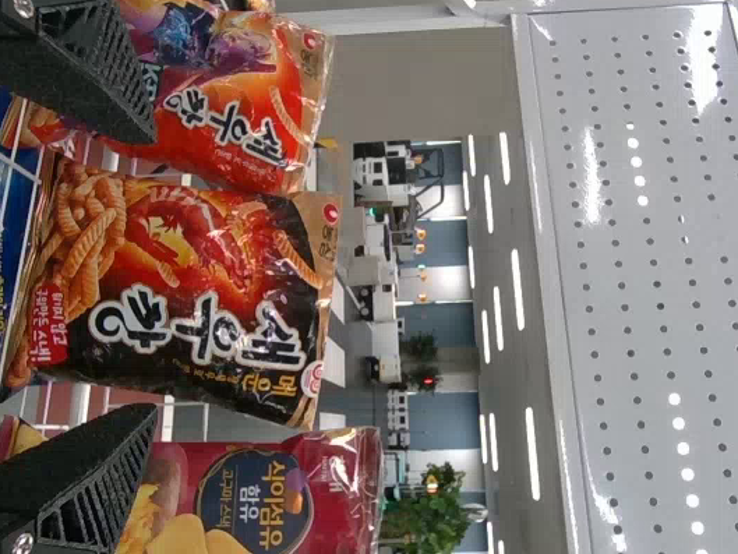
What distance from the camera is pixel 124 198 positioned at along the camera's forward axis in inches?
14.18

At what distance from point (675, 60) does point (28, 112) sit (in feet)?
1.586

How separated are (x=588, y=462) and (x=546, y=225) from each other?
0.165m

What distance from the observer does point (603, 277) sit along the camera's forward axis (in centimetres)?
38.5

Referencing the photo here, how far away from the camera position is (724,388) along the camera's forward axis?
361 mm

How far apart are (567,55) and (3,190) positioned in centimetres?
43.1

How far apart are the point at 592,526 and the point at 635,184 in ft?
0.785

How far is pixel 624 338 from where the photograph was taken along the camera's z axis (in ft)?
1.226

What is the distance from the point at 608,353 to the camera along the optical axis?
0.372 metres

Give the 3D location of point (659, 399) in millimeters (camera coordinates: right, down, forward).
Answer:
(192, 82, 362)

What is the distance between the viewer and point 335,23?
47.2 cm

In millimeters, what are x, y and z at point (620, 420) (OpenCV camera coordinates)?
(166, 95, 361)

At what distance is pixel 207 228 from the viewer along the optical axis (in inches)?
14.35

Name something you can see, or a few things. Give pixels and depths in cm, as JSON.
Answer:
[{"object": "white perforated panel", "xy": [673, 303], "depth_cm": 37.7}, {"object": "black bag", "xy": [186, 318], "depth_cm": 35.5}]

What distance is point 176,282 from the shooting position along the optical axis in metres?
0.355
